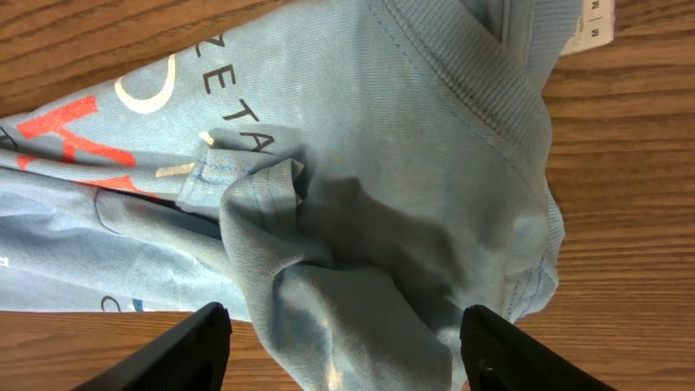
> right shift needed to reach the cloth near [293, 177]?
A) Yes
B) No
B) No
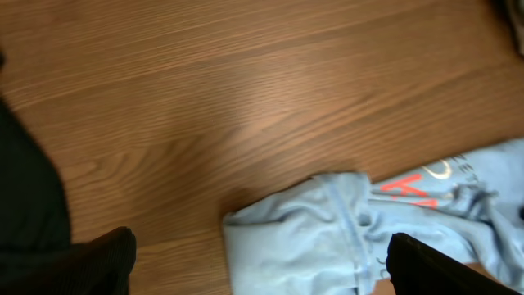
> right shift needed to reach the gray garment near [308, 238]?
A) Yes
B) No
A) Yes
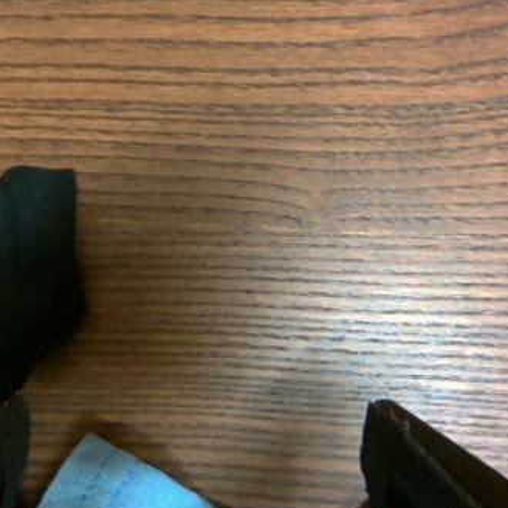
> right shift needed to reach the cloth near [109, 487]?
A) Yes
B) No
B) No
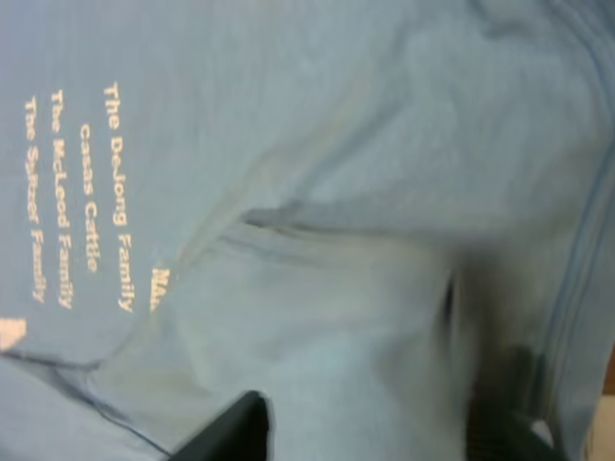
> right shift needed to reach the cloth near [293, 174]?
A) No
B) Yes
A) No
